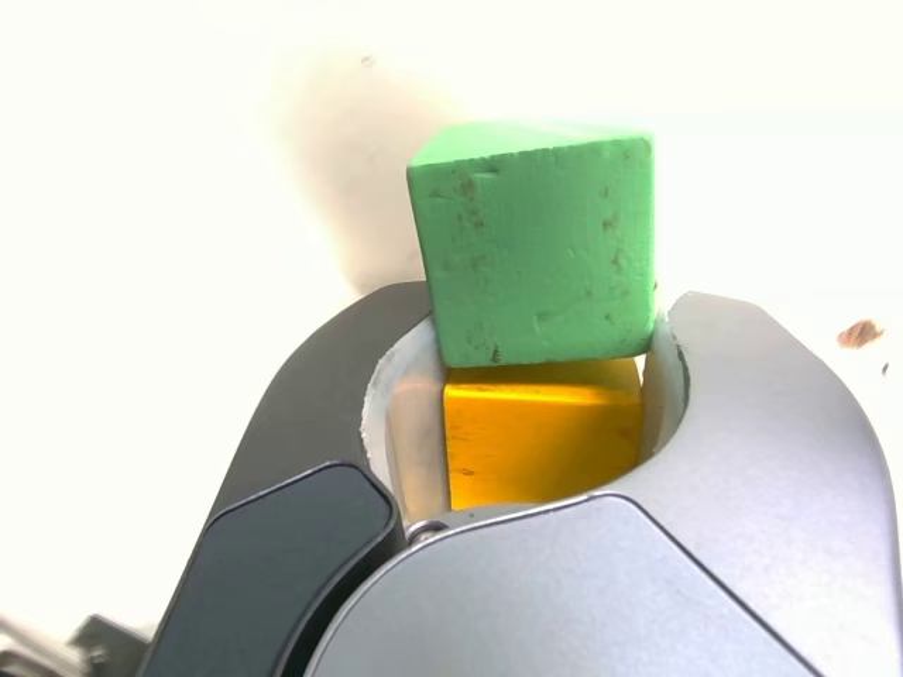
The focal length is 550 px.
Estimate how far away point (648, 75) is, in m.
0.14
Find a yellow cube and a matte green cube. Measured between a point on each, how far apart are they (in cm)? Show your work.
Yellow cube: pixel (538, 433), depth: about 10.5 cm
Matte green cube: pixel (534, 217), depth: about 8.6 cm
Difference in the image plane: about 3.7 cm
Depth difference = 10.5 - 8.6 = 1.9 cm
Straight-line distance = sqrt(difference in the image plane^2 + depth difference^2) = sqrt(3.7^2 + 1.9^2) = 4.2 cm
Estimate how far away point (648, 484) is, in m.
0.06
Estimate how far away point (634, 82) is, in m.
0.14
